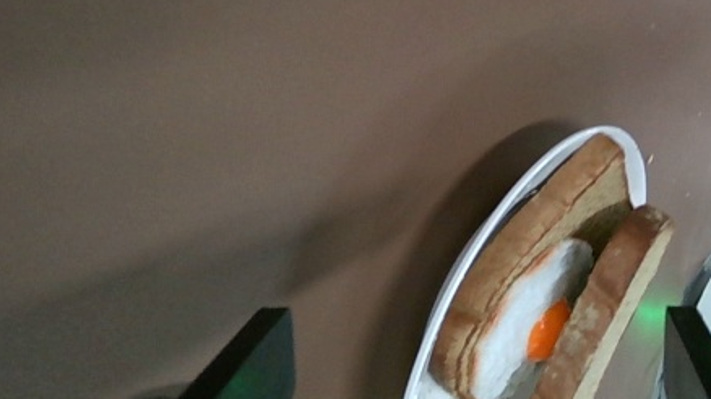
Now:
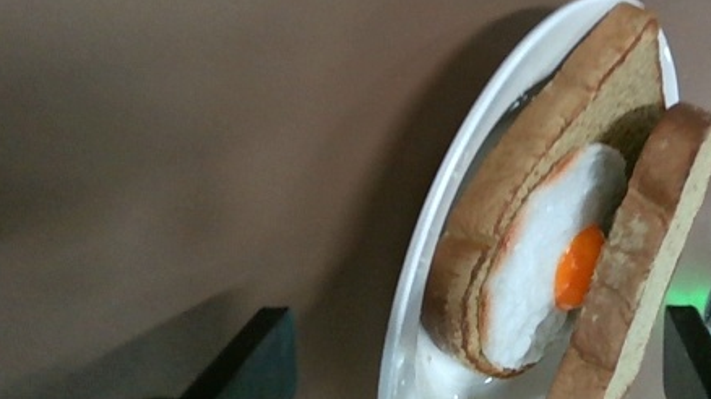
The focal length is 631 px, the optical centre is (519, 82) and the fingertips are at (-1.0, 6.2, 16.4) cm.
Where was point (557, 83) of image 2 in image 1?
[542, 195]
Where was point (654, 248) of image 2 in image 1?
[602, 331]
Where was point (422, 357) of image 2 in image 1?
[426, 393]
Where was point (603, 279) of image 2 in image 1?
[562, 348]
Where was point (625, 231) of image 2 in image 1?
[582, 315]
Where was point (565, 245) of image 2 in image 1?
[538, 317]
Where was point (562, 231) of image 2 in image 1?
[536, 306]
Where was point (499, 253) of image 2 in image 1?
[487, 325]
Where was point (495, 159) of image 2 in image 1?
[490, 253]
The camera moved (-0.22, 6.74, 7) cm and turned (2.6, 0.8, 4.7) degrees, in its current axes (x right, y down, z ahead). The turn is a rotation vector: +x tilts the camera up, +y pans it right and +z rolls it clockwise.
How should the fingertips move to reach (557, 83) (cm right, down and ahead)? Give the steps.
Match in image 1: (542, 195)
Lens distortion: small
With the camera's turn undone = (542, 195) rotated by (-2.6, -0.8, -4.7) degrees = (544, 223)
Shift in y = 223 - 83 = 140 px
Pixels from centre = 223 - 82 = 141 px
Depth = (focal length · move down - pixels from centre · move ahead) / shift = (631 · 6.74 - 141 · 7) / 140 = (4252.94 - 987) / 140 = 3265.94 / 140 = 23.3 cm
Right of the camera = (x - centre x) · depth / focal length = (557 - 519) · 23.3 / 631 = 1.4 cm
Down from the camera = (y - centre y) · depth / focal length = (83 - 82) · 23.3 / 631 = 0.0 cm
Offset = (right, down, depth) - fingertips = (1.4, 0.0, 23.3) - (-1.0, 6.2, 16.4) = (2.4, -6.2, 6.9) cm
Between the fingers? no
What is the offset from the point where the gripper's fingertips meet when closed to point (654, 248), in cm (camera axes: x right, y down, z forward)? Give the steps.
Match in image 1: (602, 331)
Lens distortion: small
With the camera's turn undone = (602, 331) rotated by (-2.6, -0.8, -4.7) degrees = (616, 357)
Shift in y = 357 - 248 = 109 px
Pixels from centre = 357 - 82 = 275 px
Depth = (focal length · move down - pixels from centre · move ahead) / shift = (631 · 6.74 - 275 · 7) / 109 = (4252.94 - 1925) / 109 = 2327.94 / 109 = 21.4 cm
Right of the camera = (x - centre x) · depth / focal length = (654 - 519) · 21.4 / 631 = 4.6 cm
Down from the camera = (y - centre y) · depth / focal length = (248 - 82) · 21.4 / 631 = 5.6 cm
Offset = (right, down, depth) - fingertips = (4.6, 5.6, 21.4) - (-1.0, 6.2, 16.4) = (5.6, -0.6, 5.0) cm
Between the fingers? no
